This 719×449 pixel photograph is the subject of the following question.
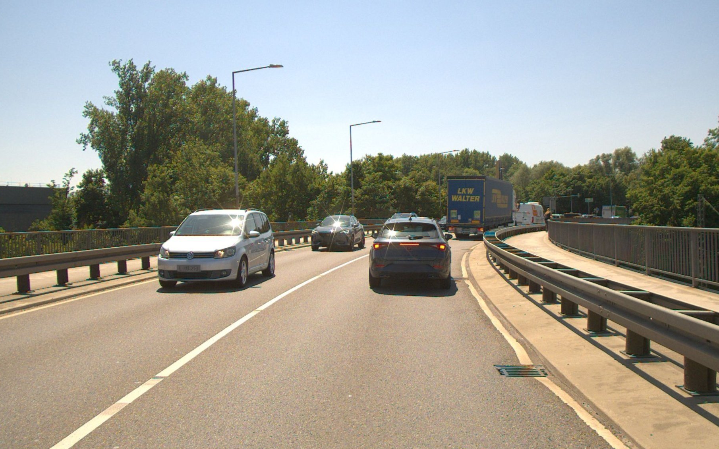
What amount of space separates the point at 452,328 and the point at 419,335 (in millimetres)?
688

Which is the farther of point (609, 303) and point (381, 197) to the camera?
point (381, 197)

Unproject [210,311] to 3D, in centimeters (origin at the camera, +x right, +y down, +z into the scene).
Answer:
(-237, 132, 1027)

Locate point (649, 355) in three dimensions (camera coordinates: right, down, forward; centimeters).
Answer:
(282, 122, 621)

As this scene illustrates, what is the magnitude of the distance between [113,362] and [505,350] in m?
4.26

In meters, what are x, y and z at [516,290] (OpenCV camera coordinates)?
(2.96, 1.18, 12.07)

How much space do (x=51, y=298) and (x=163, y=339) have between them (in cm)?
459

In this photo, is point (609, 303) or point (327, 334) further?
point (327, 334)

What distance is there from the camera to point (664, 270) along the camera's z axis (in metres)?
12.6

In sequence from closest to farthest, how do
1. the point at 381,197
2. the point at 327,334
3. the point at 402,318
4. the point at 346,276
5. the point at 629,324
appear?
the point at 629,324 → the point at 327,334 → the point at 402,318 → the point at 346,276 → the point at 381,197

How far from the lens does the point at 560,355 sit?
668 centimetres

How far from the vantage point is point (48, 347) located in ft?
24.6

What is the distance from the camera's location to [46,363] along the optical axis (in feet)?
21.8

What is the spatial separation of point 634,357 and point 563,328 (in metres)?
1.82

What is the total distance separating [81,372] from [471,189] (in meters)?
37.3

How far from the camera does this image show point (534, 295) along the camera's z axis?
10961mm

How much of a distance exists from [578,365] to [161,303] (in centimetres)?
761

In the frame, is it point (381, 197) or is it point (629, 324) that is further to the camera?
point (381, 197)

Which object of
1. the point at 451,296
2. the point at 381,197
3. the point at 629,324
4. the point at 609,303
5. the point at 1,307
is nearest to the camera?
the point at 629,324

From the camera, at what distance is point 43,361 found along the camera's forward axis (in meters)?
6.89

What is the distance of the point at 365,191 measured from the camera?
75136mm

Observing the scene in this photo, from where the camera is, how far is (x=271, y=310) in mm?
10371

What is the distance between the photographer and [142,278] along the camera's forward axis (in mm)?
15126
